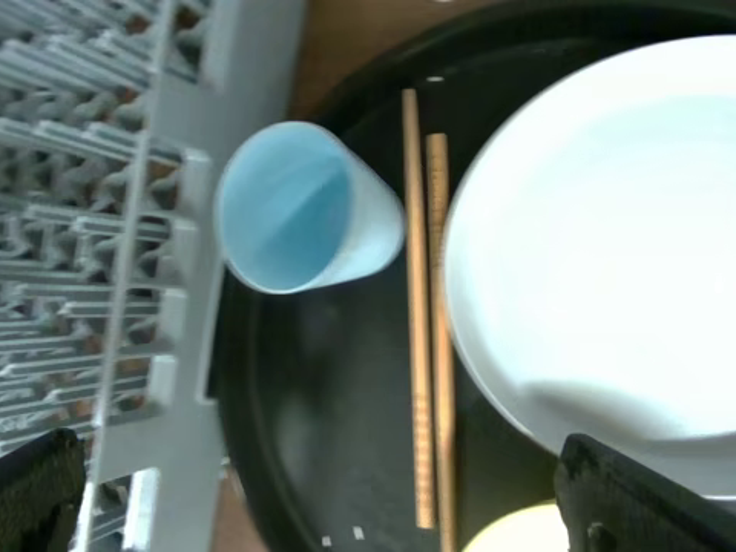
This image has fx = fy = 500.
**Question:** What's the camera's distance to point (609, 75) (cm)?
**Answer:** The camera is 24.2 centimeters from point (609, 75).

**Question:** Work out how far point (233, 235) is from the camera's viewpoint. I need it in cm.
**Answer:** It's roughly 24.6 centimeters from the lens.

**Question:** What's the z-distance of point (529, 529) from the camera (cm)?
**Answer:** Maybe 23.4 centimeters.

**Question:** Depth to point (661, 348), please. I need it in cm.
**Answer:** 23.7 centimeters or so.

